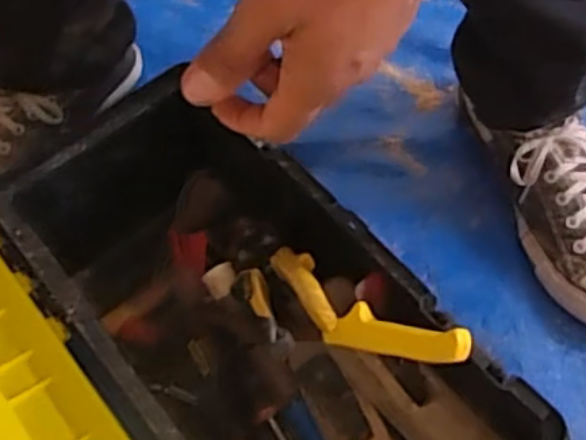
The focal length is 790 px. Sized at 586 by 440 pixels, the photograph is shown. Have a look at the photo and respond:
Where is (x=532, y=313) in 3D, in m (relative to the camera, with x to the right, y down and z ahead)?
(0.201, 0.077, 0.659)

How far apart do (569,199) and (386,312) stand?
21.9 centimetres

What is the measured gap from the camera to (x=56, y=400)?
52.1 centimetres

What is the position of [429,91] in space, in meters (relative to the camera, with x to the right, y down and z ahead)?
(0.138, -0.130, 0.778)

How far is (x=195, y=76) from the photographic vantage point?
390mm

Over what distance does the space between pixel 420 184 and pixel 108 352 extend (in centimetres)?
35.0

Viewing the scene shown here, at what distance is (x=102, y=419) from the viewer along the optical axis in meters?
0.513

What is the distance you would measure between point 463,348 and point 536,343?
192 mm

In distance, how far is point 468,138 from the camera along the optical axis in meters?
0.754

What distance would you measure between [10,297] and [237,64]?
279 millimetres

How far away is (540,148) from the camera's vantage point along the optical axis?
25.72 inches

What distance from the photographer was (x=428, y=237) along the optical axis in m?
0.716

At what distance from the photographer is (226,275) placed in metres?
0.619

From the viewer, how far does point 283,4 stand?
34.1 cm

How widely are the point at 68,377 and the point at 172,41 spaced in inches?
16.74

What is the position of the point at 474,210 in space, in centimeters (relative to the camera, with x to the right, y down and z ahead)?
(16.5, -1.0, 70.8)

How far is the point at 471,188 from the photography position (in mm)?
720
